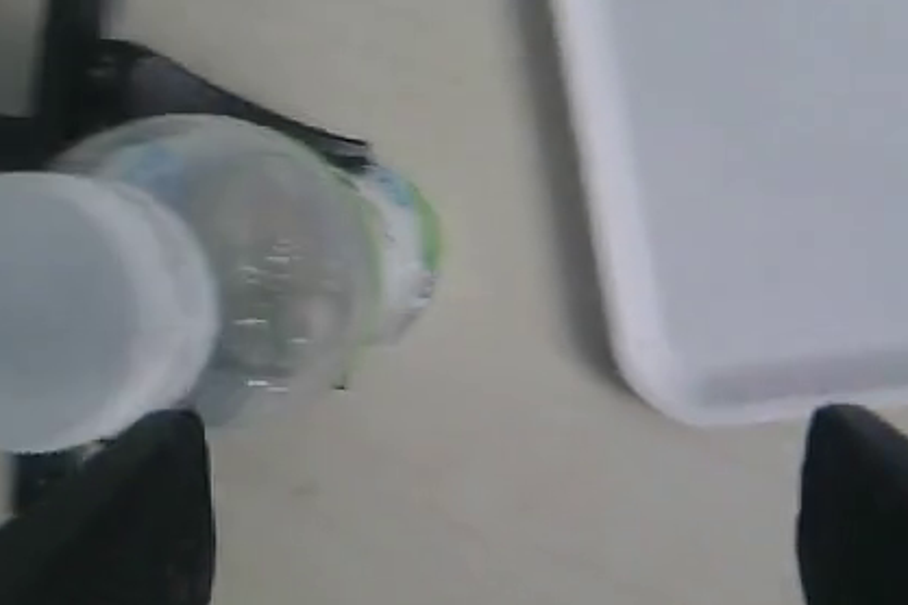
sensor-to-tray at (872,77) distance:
37 centimetres
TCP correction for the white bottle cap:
6 centimetres left, 1 centimetre up
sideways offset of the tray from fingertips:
13 centimetres right
